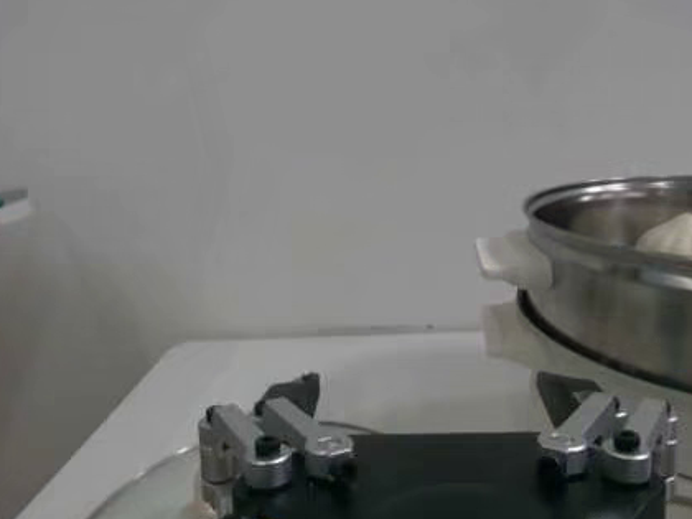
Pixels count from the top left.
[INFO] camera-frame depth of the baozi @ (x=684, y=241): 402 millimetres
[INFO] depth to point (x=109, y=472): 494 millimetres
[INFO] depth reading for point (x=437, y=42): 613 millimetres
